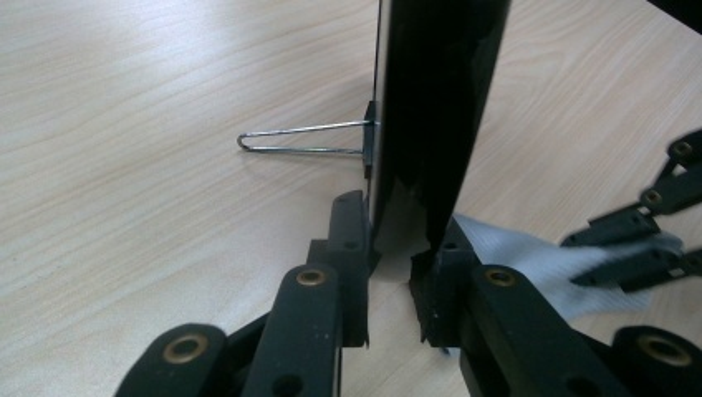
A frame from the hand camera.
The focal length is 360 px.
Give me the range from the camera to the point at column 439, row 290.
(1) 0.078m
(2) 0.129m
(1) 0.078m
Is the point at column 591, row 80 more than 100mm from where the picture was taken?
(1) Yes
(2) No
(1) Yes
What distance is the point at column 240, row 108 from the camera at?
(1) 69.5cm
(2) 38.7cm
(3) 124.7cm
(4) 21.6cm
(4) 21.6cm
